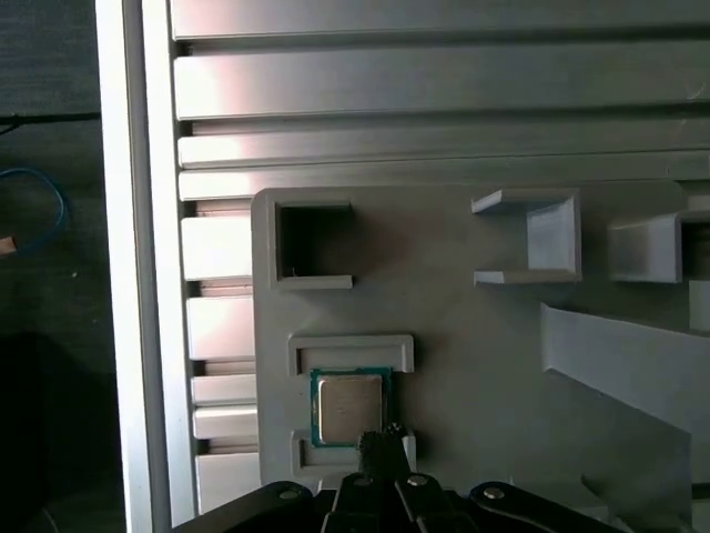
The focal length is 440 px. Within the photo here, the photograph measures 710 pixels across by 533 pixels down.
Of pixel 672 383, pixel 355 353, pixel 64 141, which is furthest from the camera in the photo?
pixel 64 141

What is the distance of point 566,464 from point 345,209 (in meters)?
0.169

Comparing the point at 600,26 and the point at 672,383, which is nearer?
the point at 672,383

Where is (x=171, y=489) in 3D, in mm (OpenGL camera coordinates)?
(-93, -111, -223)

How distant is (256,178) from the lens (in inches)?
8.69

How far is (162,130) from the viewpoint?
218 mm

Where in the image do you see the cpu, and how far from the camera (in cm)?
[350,405], 20.2 cm

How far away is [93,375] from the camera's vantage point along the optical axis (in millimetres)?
1065

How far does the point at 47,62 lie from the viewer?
1.067 m

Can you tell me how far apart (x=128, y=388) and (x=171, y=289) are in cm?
5.5

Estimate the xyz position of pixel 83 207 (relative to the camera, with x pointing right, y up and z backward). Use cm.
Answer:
(-66.1, 16.1, -106.8)

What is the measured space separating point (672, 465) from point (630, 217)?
13.0 centimetres

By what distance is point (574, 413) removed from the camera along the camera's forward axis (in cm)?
22.0

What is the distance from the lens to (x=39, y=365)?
1067 millimetres

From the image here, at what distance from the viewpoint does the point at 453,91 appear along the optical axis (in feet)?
0.725

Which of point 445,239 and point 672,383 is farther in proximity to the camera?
point 445,239

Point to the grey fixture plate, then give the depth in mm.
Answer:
(466,334), 217 mm

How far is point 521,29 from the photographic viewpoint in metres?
0.222
